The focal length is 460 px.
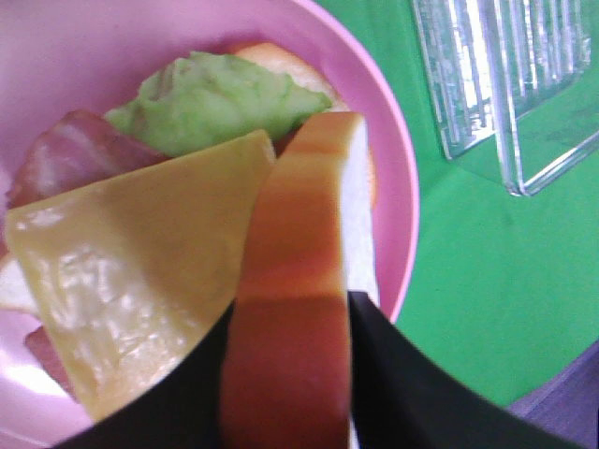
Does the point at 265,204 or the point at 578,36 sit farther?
the point at 578,36

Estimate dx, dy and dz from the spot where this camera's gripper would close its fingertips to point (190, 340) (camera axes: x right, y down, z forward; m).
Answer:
(-0.036, 0.014, 0.035)

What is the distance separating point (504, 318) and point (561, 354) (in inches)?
3.73

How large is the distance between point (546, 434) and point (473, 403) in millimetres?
11

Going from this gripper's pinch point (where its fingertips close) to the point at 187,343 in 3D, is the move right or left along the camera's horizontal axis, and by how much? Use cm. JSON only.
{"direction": "left", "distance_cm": 3.7}

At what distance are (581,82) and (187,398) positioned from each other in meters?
0.308

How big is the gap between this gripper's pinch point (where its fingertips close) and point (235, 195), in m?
0.050

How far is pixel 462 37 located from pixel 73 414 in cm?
24.1

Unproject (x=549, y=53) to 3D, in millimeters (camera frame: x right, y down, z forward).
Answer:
(147, -88, 272)

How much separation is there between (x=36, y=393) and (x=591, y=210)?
1.187 ft

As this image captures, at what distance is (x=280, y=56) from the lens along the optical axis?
166mm

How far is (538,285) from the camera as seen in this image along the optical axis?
0.334m

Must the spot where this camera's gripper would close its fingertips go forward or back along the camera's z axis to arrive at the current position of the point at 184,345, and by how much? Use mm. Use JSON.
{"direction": "forward", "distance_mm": 35}

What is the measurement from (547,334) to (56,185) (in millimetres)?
358

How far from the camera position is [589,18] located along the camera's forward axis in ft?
0.922

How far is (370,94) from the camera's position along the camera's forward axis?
187 millimetres

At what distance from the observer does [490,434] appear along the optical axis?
6.1 cm

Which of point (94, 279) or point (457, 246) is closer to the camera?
point (94, 279)

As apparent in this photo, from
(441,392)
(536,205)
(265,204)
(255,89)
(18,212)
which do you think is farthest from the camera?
(536,205)

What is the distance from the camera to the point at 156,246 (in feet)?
0.475

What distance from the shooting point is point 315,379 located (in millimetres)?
71

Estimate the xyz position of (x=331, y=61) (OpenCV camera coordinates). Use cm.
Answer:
(1.3, -5.5, 17.9)

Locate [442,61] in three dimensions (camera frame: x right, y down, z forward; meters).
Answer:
(0.072, -0.071, 0.233)

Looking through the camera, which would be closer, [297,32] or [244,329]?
[244,329]

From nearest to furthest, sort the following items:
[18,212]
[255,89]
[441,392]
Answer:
1. [441,392]
2. [18,212]
3. [255,89]

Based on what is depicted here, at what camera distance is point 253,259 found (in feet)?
0.285

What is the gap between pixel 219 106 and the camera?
0.510 ft
